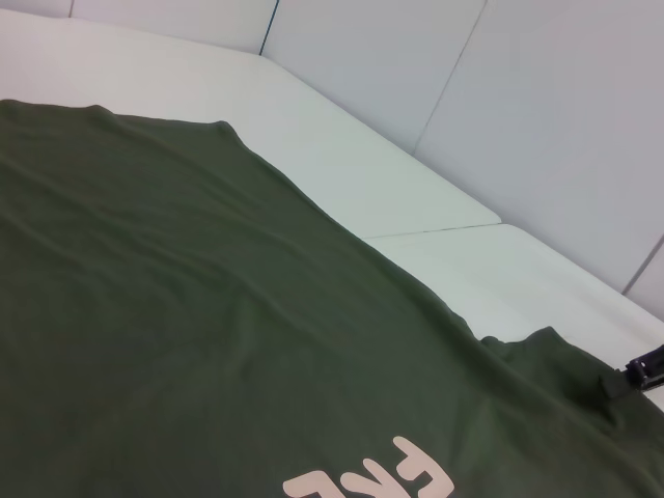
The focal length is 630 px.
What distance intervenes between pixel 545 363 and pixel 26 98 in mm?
549

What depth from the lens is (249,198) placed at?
24.52 inches

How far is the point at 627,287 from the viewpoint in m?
0.83

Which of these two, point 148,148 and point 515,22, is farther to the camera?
point 515,22

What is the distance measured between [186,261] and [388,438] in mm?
200

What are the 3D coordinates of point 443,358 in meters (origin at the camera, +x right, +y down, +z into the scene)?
(0.095, 0.084, 0.506)

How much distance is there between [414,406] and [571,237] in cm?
52.7

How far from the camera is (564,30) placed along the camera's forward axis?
33.11 inches

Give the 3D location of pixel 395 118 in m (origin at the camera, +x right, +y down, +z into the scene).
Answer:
(0.116, -0.220, 1.035)

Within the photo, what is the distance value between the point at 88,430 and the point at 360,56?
0.87 m

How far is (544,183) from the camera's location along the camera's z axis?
88.5cm

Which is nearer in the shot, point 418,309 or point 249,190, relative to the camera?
point 418,309

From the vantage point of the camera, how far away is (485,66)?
92.0 cm

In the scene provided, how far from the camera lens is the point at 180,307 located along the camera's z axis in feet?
1.41

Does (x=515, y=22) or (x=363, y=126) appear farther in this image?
(x=363, y=126)

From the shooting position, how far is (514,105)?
2.947 feet

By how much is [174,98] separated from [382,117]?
0.38 metres

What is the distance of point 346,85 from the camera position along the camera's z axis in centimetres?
109.2

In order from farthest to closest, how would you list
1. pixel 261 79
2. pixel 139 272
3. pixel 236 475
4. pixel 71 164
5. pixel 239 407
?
pixel 261 79 → pixel 71 164 → pixel 139 272 → pixel 239 407 → pixel 236 475

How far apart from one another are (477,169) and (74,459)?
771 millimetres

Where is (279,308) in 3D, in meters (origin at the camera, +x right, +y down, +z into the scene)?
(-0.034, 0.042, 0.475)

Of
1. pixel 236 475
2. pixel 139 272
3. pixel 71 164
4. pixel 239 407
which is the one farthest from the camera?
pixel 71 164

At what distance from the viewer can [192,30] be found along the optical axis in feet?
3.48
